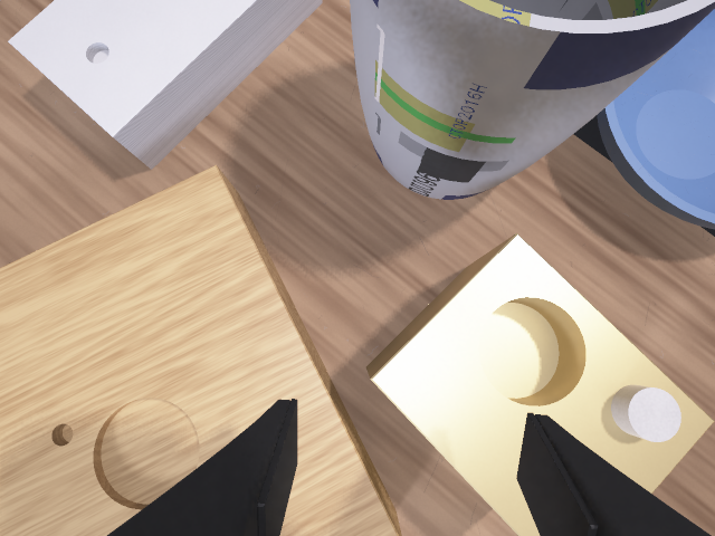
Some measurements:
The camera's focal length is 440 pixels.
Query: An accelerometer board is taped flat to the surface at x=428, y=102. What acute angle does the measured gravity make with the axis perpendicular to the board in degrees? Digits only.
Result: 89
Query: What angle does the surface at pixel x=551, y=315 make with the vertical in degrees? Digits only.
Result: 1
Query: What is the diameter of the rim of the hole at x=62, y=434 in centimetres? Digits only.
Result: 0.7
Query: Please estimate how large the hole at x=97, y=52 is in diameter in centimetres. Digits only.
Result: 0.9
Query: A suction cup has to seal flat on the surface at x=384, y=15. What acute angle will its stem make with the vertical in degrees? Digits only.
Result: 90
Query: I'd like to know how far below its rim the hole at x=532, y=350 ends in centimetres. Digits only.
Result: 1.7
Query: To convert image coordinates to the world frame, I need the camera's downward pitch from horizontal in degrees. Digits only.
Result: 81
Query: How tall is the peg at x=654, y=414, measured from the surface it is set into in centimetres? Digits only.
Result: 0.8
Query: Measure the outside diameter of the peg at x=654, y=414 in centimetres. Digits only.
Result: 1.4
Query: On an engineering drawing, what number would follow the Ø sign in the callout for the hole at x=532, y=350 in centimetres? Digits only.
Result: 3.1
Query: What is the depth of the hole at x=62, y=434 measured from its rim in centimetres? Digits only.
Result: 0.6
